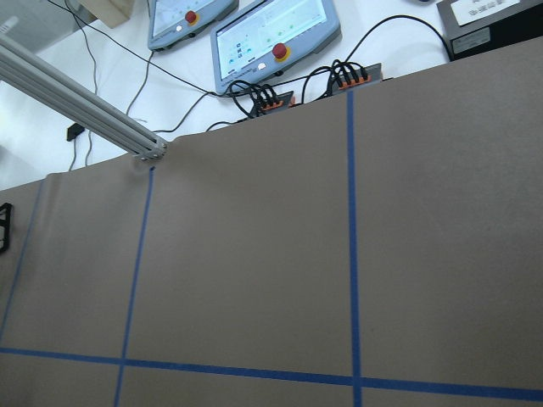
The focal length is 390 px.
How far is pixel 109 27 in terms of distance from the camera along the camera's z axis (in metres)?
1.299

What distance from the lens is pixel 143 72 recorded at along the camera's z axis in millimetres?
1109

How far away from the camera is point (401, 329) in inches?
17.34

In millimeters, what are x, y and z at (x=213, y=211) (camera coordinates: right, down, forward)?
(-96, 16, 647)

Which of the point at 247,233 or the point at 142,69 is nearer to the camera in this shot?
the point at 247,233

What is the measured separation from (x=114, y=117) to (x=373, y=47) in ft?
1.579

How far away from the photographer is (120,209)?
774 millimetres

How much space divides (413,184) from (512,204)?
110 millimetres

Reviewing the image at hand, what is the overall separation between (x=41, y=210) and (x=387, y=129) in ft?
2.671

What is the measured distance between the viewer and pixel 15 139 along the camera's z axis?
4.555 feet

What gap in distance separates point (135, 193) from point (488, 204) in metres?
0.606

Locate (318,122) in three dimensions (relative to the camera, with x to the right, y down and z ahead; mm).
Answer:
(72, -122, 599)

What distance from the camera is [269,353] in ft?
1.676

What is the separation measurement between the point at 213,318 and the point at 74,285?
1.174 ft

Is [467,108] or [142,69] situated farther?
[142,69]

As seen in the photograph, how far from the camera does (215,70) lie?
0.898 m

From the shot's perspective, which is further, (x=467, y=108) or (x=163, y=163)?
(x=163, y=163)

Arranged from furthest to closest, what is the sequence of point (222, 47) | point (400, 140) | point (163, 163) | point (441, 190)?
point (222, 47)
point (163, 163)
point (400, 140)
point (441, 190)

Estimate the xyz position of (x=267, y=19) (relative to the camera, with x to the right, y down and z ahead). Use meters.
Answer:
(-0.009, -0.406, 0.868)

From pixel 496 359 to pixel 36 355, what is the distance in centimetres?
78.3

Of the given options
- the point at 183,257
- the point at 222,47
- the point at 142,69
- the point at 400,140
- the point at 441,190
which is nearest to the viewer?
the point at 441,190

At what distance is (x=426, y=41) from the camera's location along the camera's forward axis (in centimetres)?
66.9

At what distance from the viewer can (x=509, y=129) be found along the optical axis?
1.494 feet
